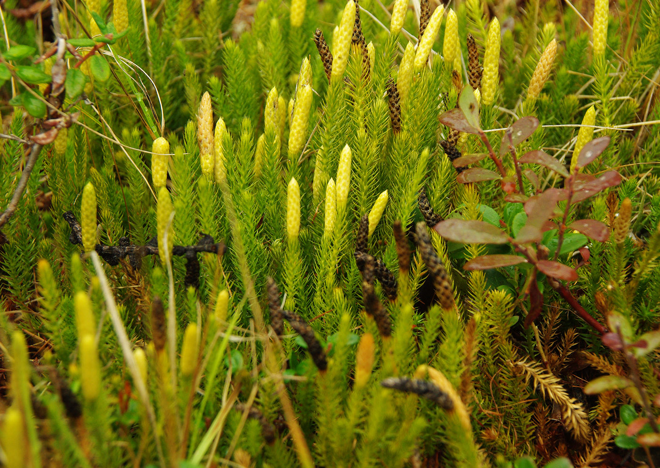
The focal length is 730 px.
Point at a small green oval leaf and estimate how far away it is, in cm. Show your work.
Location: (606, 384)
Edges: (584, 388), (630, 380)
Size in pixels = √((630 − 584)² + (388 − 380)²) = 47 px
Physical size ≈ 1.3 cm
Distance from the camera = focal length × physical size ÷ size in pixels = 730 × 1.3 ÷ 47 = 20.2 cm
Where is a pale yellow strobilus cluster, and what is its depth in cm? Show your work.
Location: (491, 64)
Edges: (487, 105), (495, 18)
Size in pixels = √((495 − 487)² + (105 − 18)²) = 87 px
Physical size ≈ 3.3 cm
Distance from the camera = focal length × physical size ÷ size in pixels = 730 × 3.3 ÷ 87 = 27.7 cm
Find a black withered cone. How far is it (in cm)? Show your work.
Location: (434, 267)
Edges: (417, 222), (450, 307)
Size in pixels = √((450 − 417)² + (307 − 222)²) = 91 px
Physical size ≈ 2.7 cm
Distance from the camera = focal length × physical size ÷ size in pixels = 730 × 2.7 ÷ 91 = 21.7 cm
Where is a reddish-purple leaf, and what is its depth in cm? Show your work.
Location: (470, 232)
Edges: (433, 227), (508, 236)
Size in pixels = √((508 − 433)² + (236 − 227)²) = 76 px
Physical size ≈ 2.3 cm
Distance from the camera = focal length × physical size ÷ size in pixels = 730 × 2.3 ÷ 76 = 22.1 cm
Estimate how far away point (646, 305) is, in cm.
25.8
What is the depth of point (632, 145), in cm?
31.7
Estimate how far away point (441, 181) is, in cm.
26.7
